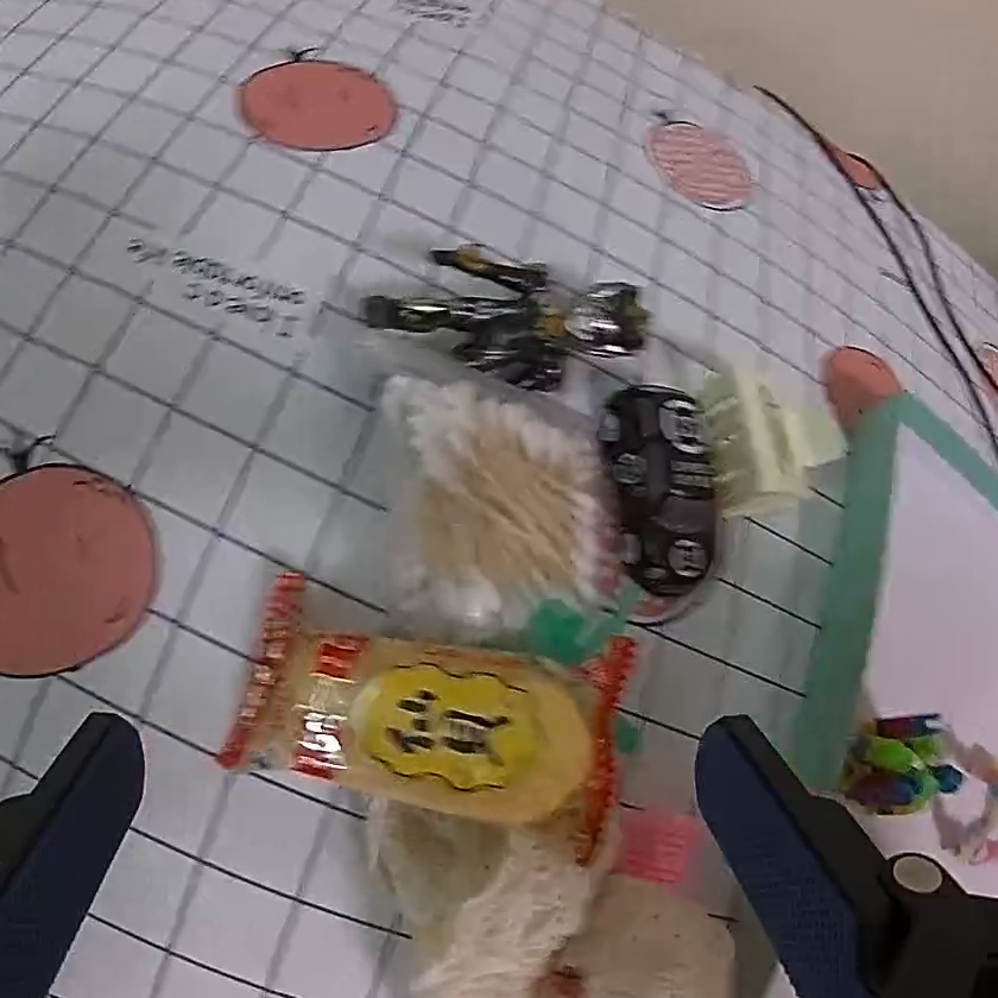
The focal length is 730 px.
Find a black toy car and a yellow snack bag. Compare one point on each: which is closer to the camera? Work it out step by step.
Black toy car: at (663, 491), depth ≈ 22.0 cm
Yellow snack bag: at (431, 734), depth ≈ 16.1 cm
Compare the depths: 16.1 < 22.0
Closer: yellow snack bag
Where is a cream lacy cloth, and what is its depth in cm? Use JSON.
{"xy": [562, 990], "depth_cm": 15.2}
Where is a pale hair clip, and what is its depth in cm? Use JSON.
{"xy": [758, 443], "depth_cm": 23.1}
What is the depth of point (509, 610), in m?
0.191
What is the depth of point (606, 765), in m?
0.158
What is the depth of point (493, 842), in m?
0.157
